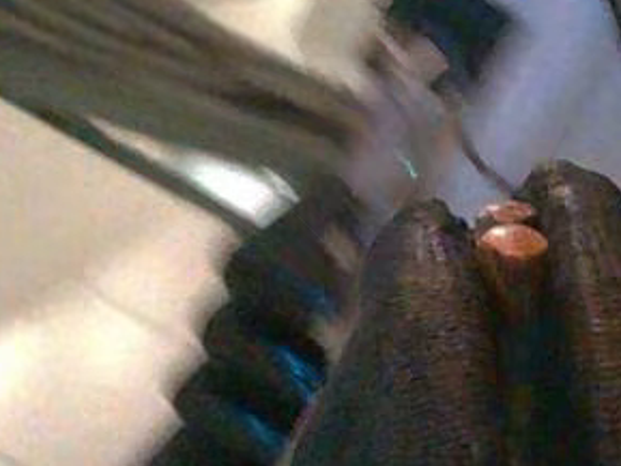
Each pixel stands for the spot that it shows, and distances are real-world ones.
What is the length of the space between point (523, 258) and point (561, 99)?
0.36 metres

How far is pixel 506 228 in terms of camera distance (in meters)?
0.09

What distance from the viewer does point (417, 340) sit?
7.1 centimetres

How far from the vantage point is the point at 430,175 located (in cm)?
45.1

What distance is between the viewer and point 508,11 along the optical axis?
47.9cm

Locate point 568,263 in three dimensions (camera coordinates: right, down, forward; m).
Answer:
(0.023, 0.003, 0.076)

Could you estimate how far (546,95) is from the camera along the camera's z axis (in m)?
0.42

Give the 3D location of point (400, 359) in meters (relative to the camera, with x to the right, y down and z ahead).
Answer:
(0.007, 0.010, 0.069)

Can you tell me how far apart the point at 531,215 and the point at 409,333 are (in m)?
0.03

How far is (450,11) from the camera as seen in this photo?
0.49 m

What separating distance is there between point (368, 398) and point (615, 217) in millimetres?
32

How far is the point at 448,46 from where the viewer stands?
0.50 m

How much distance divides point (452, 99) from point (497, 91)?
0.150ft

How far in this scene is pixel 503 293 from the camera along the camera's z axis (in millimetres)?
82

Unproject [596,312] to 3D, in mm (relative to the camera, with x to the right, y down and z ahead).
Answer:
(23, 7, 68)

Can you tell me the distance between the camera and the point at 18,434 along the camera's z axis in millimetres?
951
